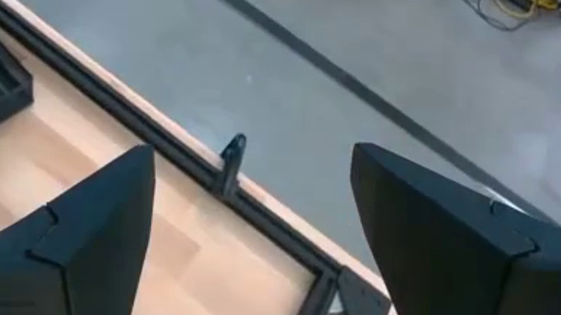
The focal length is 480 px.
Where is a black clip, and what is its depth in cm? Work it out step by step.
Location: (231, 156)
Edges: (222, 198), (238, 133)
Apparent size = √((238 - 222)² + (198 - 133)²) = 67 px
True size ≈ 7.1 cm
Depth = focal length · true size / apparent size = 480 · 7.1 / 67 = 50.9 cm
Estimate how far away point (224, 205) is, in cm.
50.3
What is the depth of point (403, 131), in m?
1.743
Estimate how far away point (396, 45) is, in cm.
197.5
